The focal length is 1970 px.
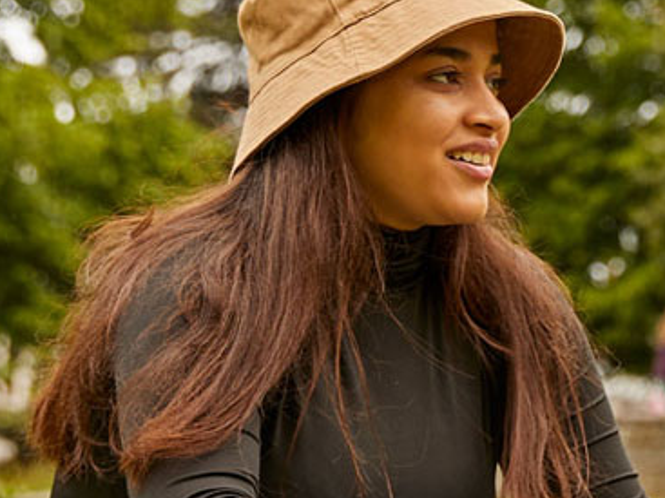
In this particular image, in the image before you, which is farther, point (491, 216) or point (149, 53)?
point (149, 53)

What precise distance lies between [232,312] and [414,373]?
36 cm

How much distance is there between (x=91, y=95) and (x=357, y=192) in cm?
2189

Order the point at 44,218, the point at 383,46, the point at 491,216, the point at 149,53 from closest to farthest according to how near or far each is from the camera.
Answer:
1. the point at 383,46
2. the point at 491,216
3. the point at 44,218
4. the point at 149,53

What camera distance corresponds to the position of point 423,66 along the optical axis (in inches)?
118

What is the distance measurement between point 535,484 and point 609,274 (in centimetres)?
2520

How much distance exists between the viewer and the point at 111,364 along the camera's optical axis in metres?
2.91

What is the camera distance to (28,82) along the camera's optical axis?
22.8 meters

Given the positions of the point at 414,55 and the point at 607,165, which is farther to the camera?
the point at 607,165

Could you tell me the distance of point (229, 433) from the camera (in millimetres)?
2718

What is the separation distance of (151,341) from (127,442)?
0.15 m

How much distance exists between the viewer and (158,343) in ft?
9.17

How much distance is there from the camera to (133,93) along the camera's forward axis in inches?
1012

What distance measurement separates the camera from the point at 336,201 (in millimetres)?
2999

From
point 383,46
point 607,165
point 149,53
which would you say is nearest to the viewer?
point 383,46

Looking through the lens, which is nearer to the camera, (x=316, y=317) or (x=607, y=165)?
(x=316, y=317)

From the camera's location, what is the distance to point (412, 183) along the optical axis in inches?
119

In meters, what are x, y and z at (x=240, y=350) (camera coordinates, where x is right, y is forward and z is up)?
(-0.13, 2.81, -0.14)

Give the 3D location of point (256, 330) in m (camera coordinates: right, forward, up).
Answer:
(-0.11, 2.84, -0.12)

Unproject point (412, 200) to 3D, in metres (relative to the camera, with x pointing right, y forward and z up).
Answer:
(0.12, 3.04, 0.08)

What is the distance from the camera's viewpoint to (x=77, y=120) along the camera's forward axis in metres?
24.2

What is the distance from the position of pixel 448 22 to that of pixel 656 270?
74.6 feet

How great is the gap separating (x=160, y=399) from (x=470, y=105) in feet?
2.24
